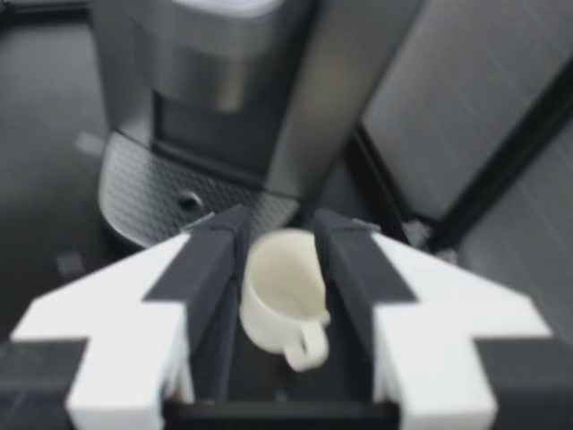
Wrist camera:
Depth check: which is nearer the camera, point 127,279 or point 141,226?
Answer: point 127,279
Which is the more distant of point 364,45 and point 556,304?
Answer: point 556,304
Report the point-to-point distance between point 338,388 and point 141,226. I need it in centimetres. Round it.
Answer: 22 centimeters
Which one is closer up, point 375,83 or point 254,55?
Answer: point 254,55
what depth is point 338,388 at
I need it in centimetres. Round it.
Answer: 48 centimeters
